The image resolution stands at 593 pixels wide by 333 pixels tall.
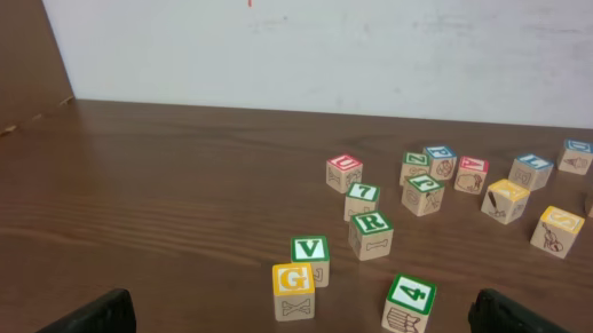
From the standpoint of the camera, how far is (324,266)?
0.293 m

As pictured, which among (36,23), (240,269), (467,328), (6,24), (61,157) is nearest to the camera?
(467,328)

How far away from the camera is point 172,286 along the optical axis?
309 mm

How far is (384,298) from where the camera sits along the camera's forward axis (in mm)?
296

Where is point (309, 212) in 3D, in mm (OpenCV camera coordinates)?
(14, 49, 395)

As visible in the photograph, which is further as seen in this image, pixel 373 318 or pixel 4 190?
pixel 4 190

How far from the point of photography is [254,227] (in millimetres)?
374

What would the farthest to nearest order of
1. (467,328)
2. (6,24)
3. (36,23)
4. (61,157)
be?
(36,23), (6,24), (61,157), (467,328)

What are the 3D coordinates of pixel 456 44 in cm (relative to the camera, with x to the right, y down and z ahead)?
(23.1, -17.7, 54.0)

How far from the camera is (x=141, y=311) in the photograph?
11.32 inches

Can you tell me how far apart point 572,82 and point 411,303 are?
0.482m

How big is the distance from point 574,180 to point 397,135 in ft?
0.733

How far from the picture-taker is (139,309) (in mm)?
290

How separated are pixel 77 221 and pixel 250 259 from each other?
195 millimetres

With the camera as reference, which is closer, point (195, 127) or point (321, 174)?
point (321, 174)

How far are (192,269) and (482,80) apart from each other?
491 mm

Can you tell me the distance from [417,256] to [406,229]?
3.9cm

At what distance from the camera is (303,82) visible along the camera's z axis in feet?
1.999

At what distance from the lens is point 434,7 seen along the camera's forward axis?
52.2 cm

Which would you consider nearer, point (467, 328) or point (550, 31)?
point (467, 328)

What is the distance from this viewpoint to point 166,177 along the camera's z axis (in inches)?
17.98

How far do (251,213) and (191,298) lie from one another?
0.385ft

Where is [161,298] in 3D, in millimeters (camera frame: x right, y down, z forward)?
(-109, 107, 298)
